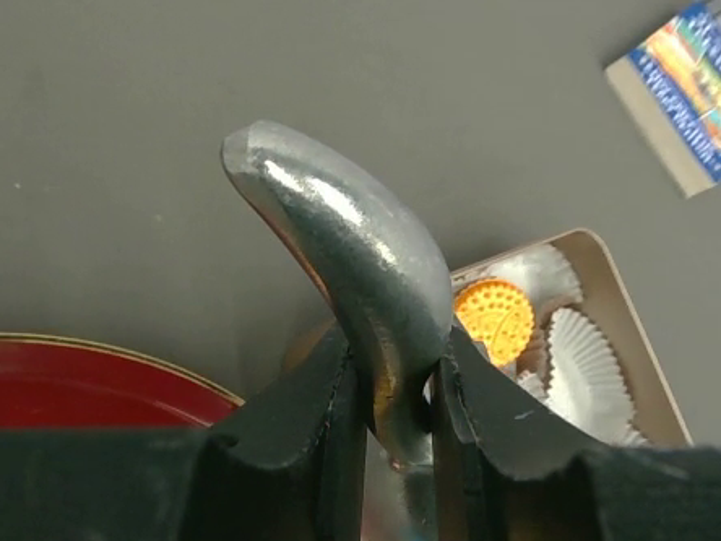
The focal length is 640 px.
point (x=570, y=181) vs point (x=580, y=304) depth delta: 0.081 meters
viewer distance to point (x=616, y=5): 0.560 meters
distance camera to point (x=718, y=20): 0.676 meters
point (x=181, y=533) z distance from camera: 0.034 meters
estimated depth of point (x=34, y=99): 0.268 meters
